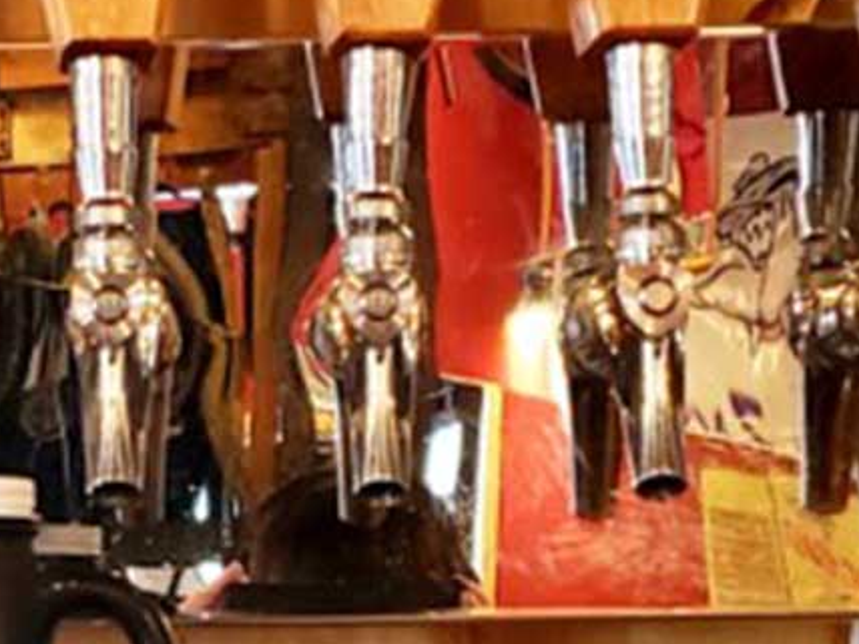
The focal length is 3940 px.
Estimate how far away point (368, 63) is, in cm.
116.3
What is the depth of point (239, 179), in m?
1.341
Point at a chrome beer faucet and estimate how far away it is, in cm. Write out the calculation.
Location: (374, 281)
Edge pixels: (374, 500), (378, 47)
Size in pixels = √((378 - 374)² + (500 - 47)²) = 453 px
Physical size ≈ 13.2 cm
Depth = focal length · physical size / size in pixels = 3940 · 13.2 / 453 = 114.8 cm
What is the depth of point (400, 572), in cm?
134.7
